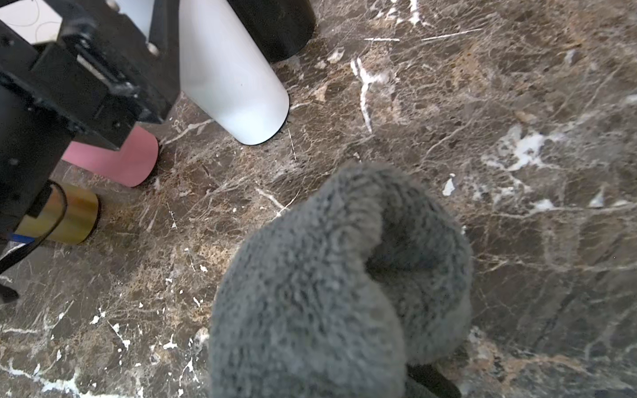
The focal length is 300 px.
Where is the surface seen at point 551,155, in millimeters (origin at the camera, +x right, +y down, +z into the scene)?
(135, -24, 199)

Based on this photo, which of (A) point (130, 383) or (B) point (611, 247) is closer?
(B) point (611, 247)

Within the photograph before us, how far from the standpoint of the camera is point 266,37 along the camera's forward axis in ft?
0.888

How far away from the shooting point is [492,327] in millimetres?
183

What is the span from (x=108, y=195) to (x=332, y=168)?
284 millimetres

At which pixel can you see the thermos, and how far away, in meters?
(232, 72), 0.202 meters

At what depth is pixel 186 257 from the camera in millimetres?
266

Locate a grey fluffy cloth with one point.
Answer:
[311, 303]

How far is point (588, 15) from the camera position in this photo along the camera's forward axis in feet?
0.707

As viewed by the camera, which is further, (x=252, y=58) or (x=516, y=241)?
(x=252, y=58)

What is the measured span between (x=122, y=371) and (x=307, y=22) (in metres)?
0.350

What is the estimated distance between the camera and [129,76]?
11.6 centimetres

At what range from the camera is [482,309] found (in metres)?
0.187

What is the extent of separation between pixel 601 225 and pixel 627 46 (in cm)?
10.3

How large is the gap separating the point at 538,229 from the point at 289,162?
0.170 m

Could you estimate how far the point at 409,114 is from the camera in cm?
23.5

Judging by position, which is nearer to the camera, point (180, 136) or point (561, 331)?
point (561, 331)

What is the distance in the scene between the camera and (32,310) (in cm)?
32.1

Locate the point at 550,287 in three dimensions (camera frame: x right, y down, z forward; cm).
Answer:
(12.2, 4.4, 18.1)
